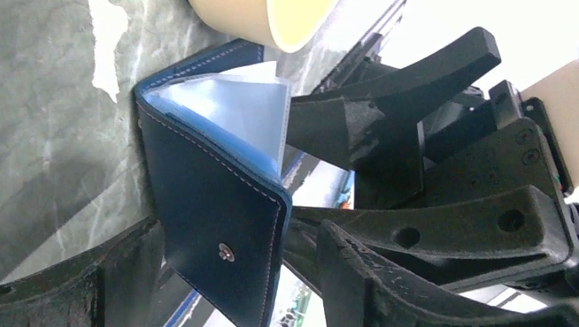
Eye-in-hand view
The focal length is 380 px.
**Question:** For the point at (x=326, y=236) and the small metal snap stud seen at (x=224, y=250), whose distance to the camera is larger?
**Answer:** small metal snap stud seen at (x=224, y=250)

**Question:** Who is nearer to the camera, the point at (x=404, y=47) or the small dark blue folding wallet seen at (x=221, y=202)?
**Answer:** small dark blue folding wallet seen at (x=221, y=202)

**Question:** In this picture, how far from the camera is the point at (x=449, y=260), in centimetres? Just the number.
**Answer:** 14.5

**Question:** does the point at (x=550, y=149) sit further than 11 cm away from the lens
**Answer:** yes

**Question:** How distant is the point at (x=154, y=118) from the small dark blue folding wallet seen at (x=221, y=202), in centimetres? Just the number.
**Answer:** 4.0

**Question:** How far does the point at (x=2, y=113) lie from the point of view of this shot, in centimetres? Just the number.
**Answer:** 10.0

